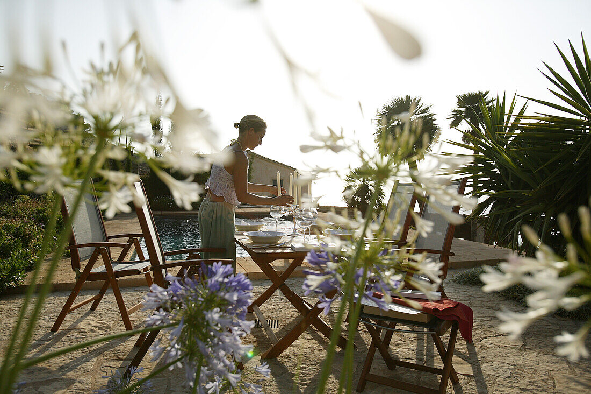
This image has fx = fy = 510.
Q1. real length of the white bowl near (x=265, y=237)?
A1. 0.26m

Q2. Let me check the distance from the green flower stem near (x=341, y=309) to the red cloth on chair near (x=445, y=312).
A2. 1.74m

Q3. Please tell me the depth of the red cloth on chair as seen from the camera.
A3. 2.61m

